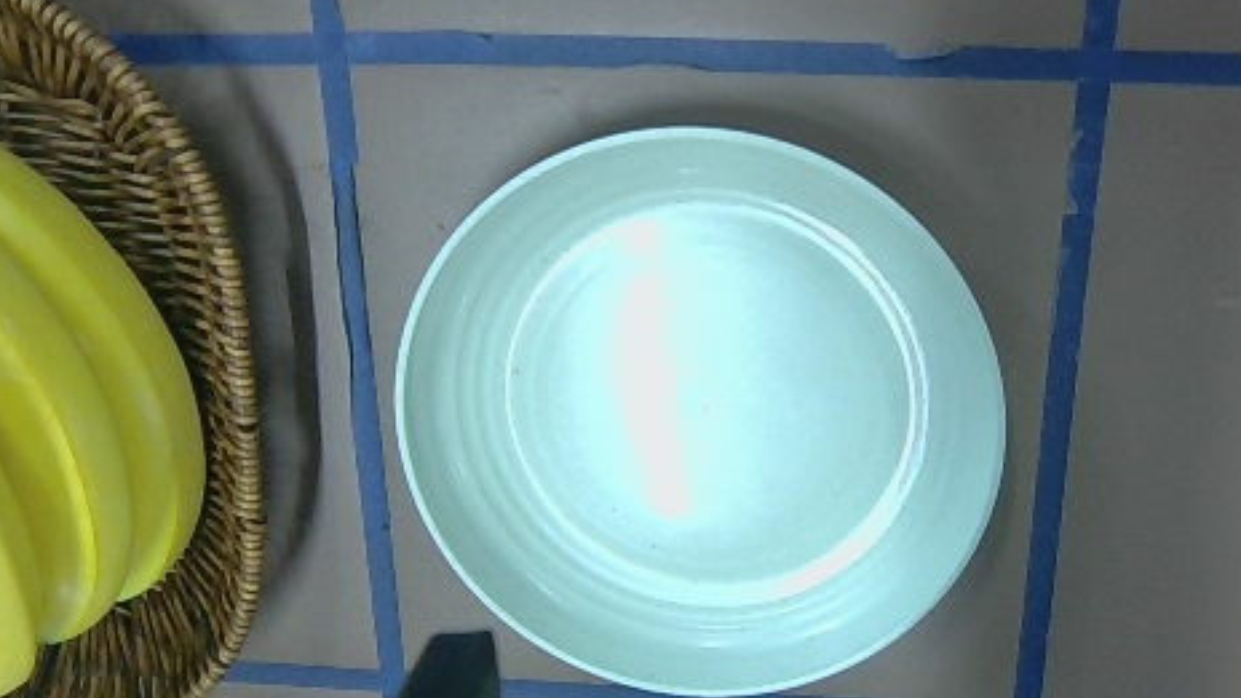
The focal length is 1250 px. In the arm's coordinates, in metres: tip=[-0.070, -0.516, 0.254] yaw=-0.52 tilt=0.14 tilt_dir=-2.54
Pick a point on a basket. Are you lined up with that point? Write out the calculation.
Basket: pixel (4, 62)
Spot straight below the gripper: (882, 229)
Gap right in the picture ≈ -0.276 m
Gap up in the picture ≈ 0.053 m
Picture right, in the arm's axes = (cos(yaw), sin(yaw)) = (cos(-0.52), sin(-0.52)) = (0.868, -0.497)
Picture up, in the arm's axes = (-sin(yaw), cos(yaw)) = (0.497, 0.868)
Move = gap right × picture right + gap up × picture up = -0.276 × (0.868, -0.497) + 0.053 × (0.497, 0.868) = (-0.213, 0.183) m
New position = tip + move = (-0.070, -0.516) + (-0.213, 0.183) = (-0.283, -0.333) m
Length of the move = √((-0.213)² + 0.183²) = 0.281 m
Lined up (within 0.02 m)? 0.281 ≥ 0.02, so no
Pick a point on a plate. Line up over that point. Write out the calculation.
Plate: pixel (699, 407)
Spot straight below the gripper: (882, 229)
Gap right in the picture ≈ -0.060 m
Gap up in the picture ≈ -0.063 m
Picture right, in the arm's axes = (cos(yaw), sin(yaw)) = (cos(-0.52), sin(-0.52)) = (0.868, -0.497)
Picture up, in the arm's axes = (-sin(yaw), cos(yaw)) = (0.497, 0.868)
Move = gap right × picture right + gap up × picture up = -0.060 × (0.868, -0.497) + (-0.063) × (0.497, 0.868) = (-0.083, -0.025) m
New position = tip + move = (-0.070, -0.516) + (-0.083, -0.025) = (-0.153, -0.541) m
Length of the move = √((-0.083)² + (-0.025)²) = 0.087 m
Lined up already (within 0.02 m)? 0.087 ≥ 0.02, so no
